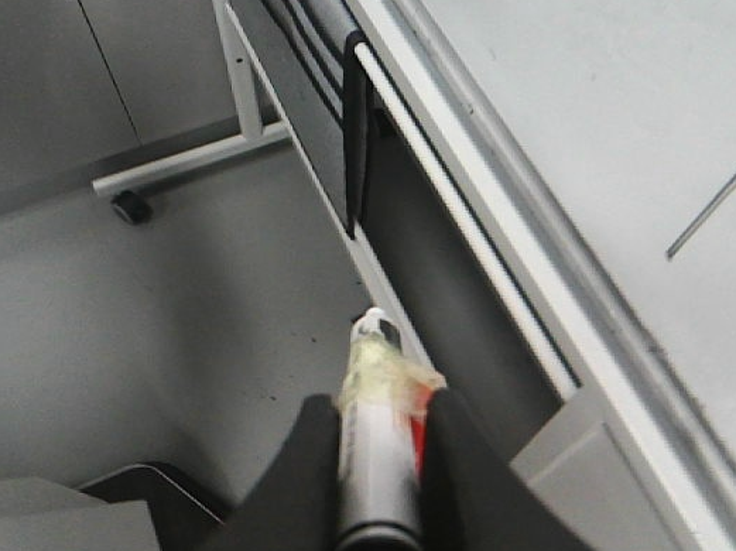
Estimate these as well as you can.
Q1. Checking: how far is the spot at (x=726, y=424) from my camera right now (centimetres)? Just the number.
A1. 25.6

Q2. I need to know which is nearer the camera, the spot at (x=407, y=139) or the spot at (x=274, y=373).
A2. spot at (x=407, y=139)

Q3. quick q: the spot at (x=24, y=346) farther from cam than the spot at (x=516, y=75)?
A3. yes

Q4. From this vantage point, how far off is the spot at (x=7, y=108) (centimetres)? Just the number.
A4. 105.3

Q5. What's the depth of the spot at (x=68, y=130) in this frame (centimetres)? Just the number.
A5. 114.6

